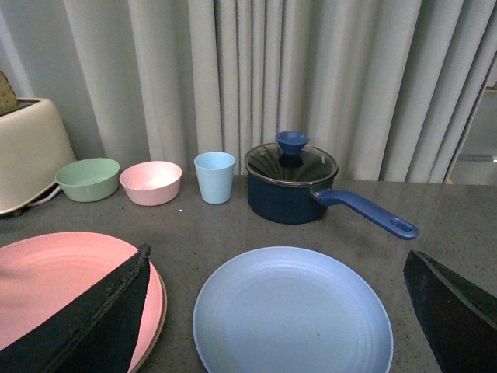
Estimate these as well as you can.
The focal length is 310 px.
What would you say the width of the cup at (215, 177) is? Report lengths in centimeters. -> 6.7 centimeters
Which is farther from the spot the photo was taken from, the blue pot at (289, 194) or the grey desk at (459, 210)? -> the grey desk
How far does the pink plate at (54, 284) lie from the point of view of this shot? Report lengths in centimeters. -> 41.3 centimeters
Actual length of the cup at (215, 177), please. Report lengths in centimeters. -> 10.9 centimeters
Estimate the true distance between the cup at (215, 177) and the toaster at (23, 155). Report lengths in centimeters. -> 35.3 centimeters
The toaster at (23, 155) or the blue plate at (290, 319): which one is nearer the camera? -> the blue plate
